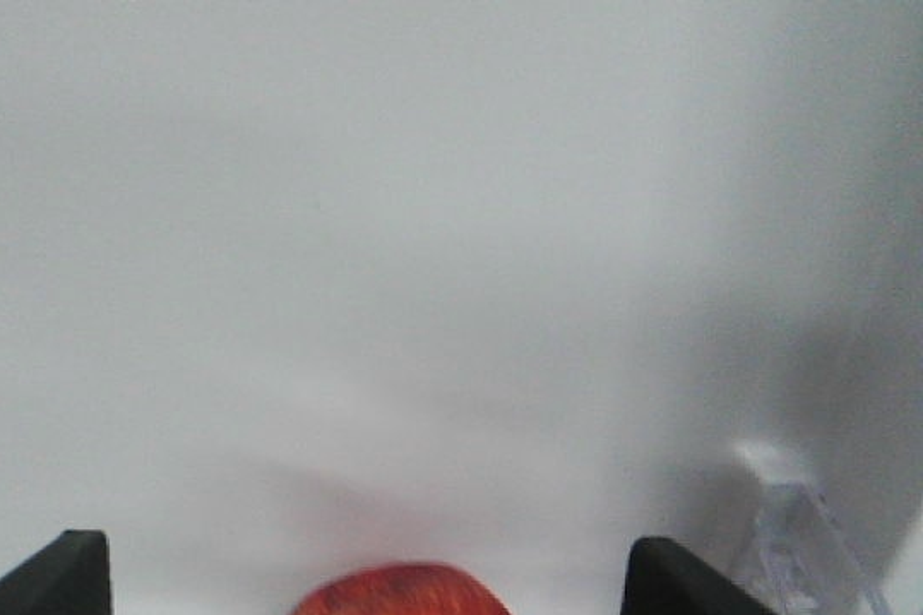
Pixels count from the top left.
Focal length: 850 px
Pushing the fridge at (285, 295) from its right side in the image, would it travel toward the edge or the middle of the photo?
The edge

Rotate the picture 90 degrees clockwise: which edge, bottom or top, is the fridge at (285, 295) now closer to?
Top

